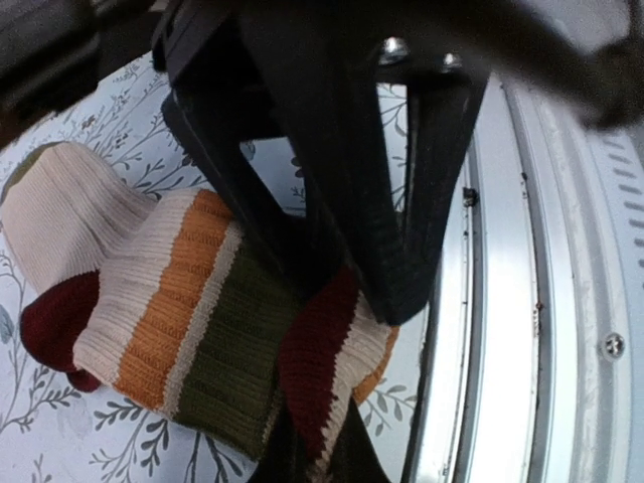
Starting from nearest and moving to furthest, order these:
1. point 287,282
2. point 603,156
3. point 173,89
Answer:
point 173,89
point 287,282
point 603,156

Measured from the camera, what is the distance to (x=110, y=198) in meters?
0.147

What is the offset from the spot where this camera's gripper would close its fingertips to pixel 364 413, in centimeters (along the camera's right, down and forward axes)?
(1.5, 0.6, 0.9)

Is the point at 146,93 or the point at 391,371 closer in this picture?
the point at 391,371

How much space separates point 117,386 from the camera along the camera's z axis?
0.090 meters

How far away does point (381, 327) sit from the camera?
0.304ft

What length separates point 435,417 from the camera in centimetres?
9.9

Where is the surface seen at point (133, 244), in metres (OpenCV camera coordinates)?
(-0.075, 0.003, 0.125)

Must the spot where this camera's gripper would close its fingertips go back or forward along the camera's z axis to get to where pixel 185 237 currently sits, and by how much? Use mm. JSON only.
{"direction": "forward", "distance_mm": 24}

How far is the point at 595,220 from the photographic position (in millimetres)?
123

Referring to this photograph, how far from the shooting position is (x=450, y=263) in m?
0.126

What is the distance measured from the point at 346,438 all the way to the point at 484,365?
0.206 ft

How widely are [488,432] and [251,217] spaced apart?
106 mm

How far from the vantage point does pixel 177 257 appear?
11.4cm

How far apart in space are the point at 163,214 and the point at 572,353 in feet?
0.541

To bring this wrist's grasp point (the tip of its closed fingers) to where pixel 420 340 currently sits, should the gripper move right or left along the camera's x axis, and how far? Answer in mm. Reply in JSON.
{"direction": "right", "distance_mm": 35}

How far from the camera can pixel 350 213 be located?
6.6 centimetres

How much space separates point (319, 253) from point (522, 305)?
8.0cm

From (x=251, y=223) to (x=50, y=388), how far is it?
0.128 m

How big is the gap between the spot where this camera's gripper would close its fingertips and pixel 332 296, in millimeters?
35

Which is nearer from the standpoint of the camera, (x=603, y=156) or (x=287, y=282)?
(x=287, y=282)

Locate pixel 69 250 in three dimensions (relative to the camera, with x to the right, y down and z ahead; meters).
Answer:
(-0.121, 0.006, 0.137)

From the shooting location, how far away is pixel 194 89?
9.1 centimetres

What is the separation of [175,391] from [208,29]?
10.3 centimetres

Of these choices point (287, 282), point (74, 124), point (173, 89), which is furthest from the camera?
point (74, 124)

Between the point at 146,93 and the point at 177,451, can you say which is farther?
the point at 146,93

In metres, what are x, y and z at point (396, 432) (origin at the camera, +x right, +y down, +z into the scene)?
(0.026, 0.064, 0.098)
